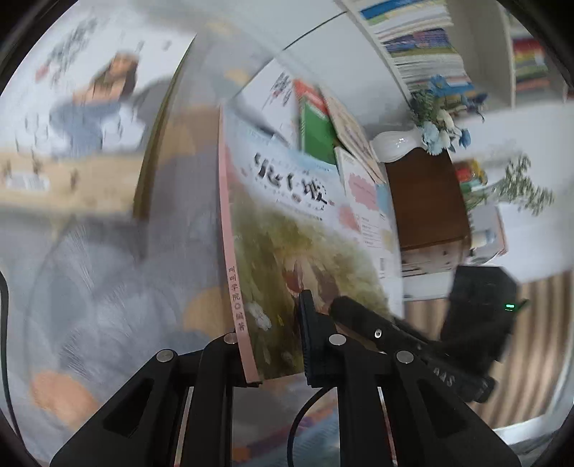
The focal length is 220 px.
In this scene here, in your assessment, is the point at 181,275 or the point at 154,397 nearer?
the point at 154,397

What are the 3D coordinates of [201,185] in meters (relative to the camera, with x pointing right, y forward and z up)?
(-0.066, 0.164, 0.043)

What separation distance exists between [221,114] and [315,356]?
0.706ft

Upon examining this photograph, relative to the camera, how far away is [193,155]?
0.161 metres

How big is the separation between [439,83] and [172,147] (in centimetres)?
65.3

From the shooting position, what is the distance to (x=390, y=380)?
65 mm

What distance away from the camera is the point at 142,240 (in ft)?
0.405

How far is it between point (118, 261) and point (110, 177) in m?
0.052

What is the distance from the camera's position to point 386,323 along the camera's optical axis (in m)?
0.133

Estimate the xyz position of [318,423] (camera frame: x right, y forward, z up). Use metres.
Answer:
(0.044, 0.213, -0.241)

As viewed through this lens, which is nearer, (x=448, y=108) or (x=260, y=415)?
(x=260, y=415)

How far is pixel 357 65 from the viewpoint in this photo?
0.385 m

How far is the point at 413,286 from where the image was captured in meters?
1.509

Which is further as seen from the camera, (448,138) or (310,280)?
(448,138)

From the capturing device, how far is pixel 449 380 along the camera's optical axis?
0.084 metres

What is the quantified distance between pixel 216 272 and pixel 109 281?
0.082m

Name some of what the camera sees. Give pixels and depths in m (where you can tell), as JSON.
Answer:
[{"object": "green light", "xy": [510, 306]}, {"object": "patterned cloth", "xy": [90, 287]}, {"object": "thin picture book", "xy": [294, 234], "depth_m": 0.174}, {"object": "brown cabinet", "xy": [423, 201], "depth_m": 0.583}]

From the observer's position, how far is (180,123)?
0.154 metres
